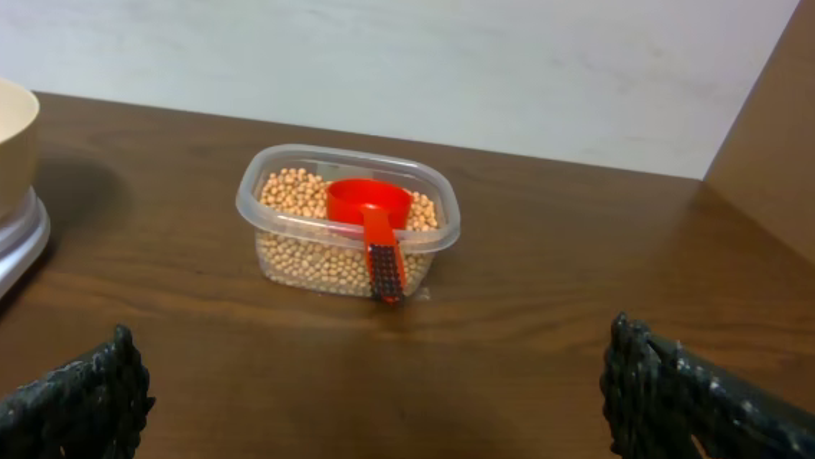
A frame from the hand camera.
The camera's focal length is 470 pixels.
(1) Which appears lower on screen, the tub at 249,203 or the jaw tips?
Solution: The jaw tips are lower in the photo.
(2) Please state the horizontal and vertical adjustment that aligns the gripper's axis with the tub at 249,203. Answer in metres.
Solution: Move 0.077 m to the left and 0.054 m down.
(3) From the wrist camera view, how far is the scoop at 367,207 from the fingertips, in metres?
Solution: It measures 0.230 m.
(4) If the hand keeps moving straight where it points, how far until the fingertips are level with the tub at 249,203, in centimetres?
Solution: Roughly 20.8 cm.
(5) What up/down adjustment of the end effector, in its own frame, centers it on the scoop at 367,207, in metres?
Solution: Shift 0.063 m down.
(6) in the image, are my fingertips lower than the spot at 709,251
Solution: Yes.
